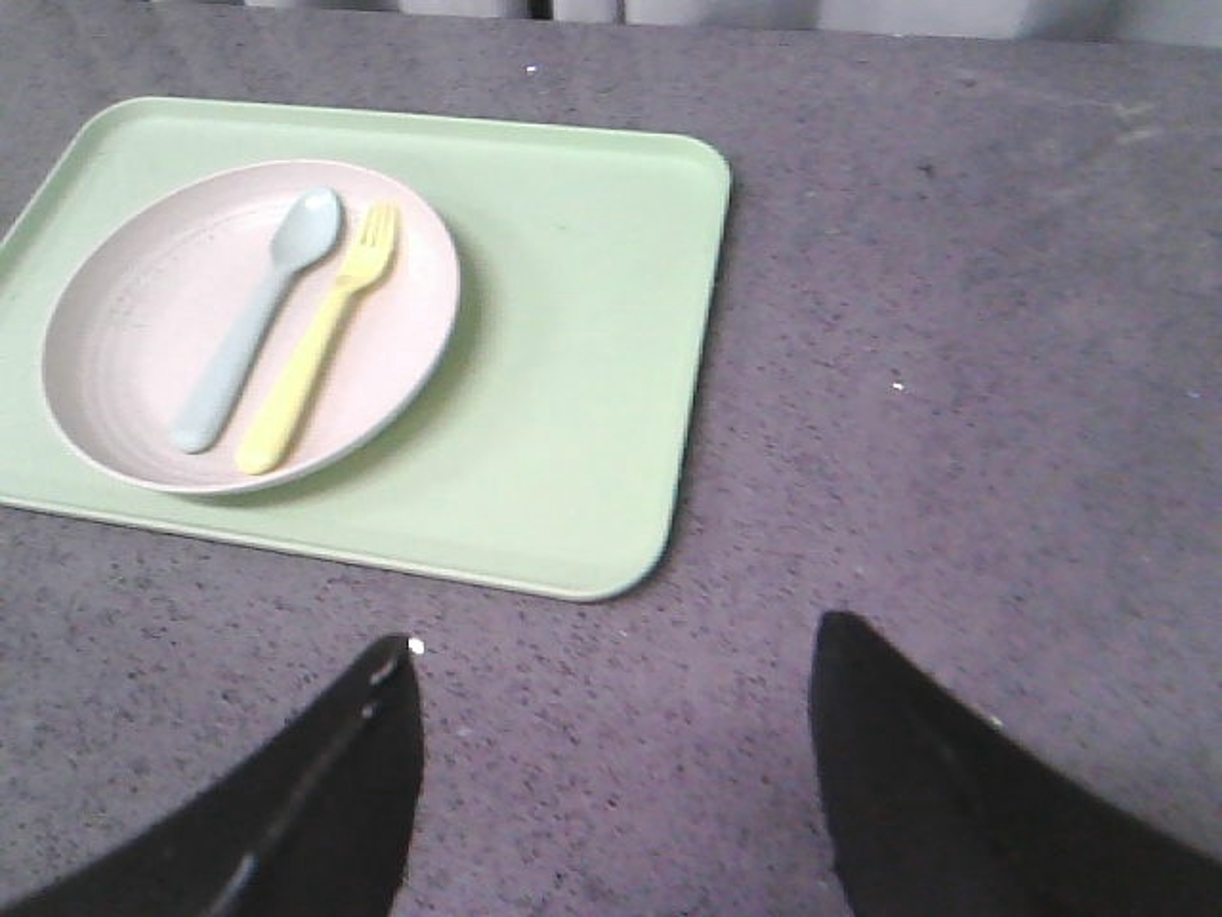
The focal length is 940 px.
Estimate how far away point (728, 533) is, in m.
0.390
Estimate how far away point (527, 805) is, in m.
0.339
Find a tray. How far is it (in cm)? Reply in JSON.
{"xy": [527, 476], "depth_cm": 41.0}
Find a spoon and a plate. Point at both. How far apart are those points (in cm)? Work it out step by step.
Spoon: pixel (308, 234), depth ≈ 48.8 cm
Plate: pixel (149, 304), depth ≈ 48.1 cm
Gap across the image ≈ 8.6 cm
Depth gap = 48.8 − 48.1 = 0.7 cm
Straight-line distance = √(gap across the image² + depth gap²) = √(8.6² + 0.7²) = 8.6 cm
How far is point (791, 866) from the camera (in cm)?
32.2
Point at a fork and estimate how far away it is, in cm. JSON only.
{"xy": [270, 438], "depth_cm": 42.6}
